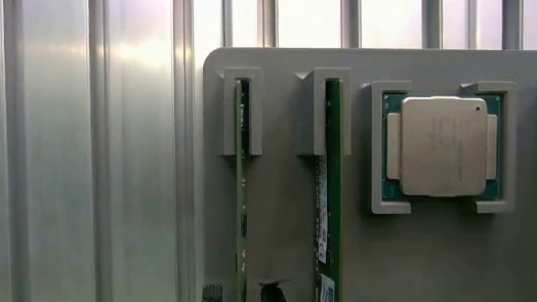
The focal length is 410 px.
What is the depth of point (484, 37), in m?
0.194
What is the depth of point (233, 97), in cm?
16.5
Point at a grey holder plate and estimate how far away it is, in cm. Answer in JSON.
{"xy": [287, 257], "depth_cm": 18.6}
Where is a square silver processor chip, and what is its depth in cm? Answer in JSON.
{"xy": [441, 145], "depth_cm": 17.3}
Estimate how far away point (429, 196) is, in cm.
17.5
